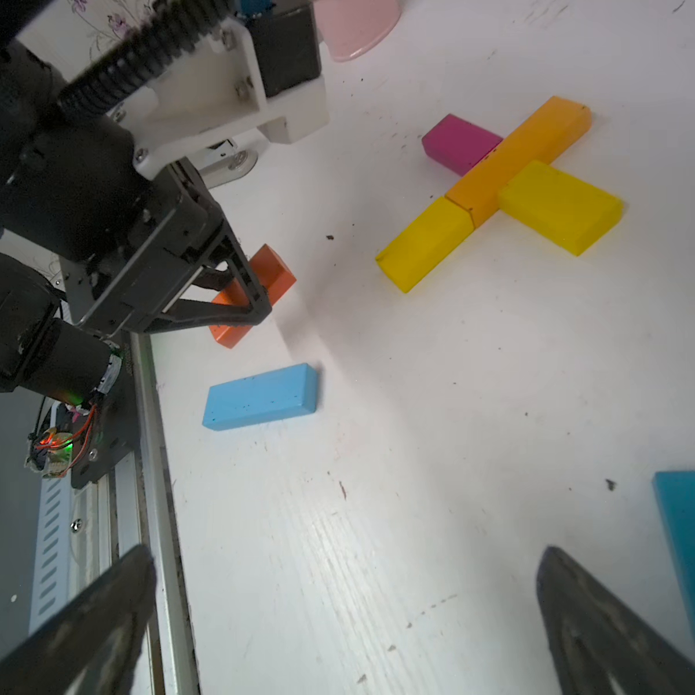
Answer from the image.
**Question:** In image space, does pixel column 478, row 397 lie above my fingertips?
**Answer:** Yes.

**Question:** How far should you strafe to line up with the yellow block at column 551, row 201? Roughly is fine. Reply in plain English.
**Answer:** It's 120 mm to the right.

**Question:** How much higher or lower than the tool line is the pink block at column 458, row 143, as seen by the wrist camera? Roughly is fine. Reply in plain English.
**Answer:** About 84 mm up.

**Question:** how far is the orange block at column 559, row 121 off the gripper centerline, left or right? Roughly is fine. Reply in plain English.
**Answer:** Close to 136 mm to the right.

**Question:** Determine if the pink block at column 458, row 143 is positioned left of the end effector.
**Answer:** no

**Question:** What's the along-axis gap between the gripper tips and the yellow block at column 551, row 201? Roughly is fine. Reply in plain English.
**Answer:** 169 mm forward.

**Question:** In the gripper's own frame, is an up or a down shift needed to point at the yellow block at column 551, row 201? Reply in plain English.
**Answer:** To aim directly at the yellow block at column 551, row 201, the end effector must shift, in its own frame, up.

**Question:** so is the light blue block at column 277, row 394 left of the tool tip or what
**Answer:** yes

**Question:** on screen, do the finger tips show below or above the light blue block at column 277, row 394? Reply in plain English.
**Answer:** The finger tips appear below the light blue block at column 277, row 394 in the photo.

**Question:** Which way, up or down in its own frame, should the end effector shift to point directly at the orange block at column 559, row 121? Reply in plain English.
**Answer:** In the gripper's frame, pointing straight at the orange block at column 559, row 121 requires the gripper to move up.

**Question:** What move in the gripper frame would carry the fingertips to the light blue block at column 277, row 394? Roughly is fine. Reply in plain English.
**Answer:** The gripper should go 40 mm to the left, 52 mm down and 151 mm forward.

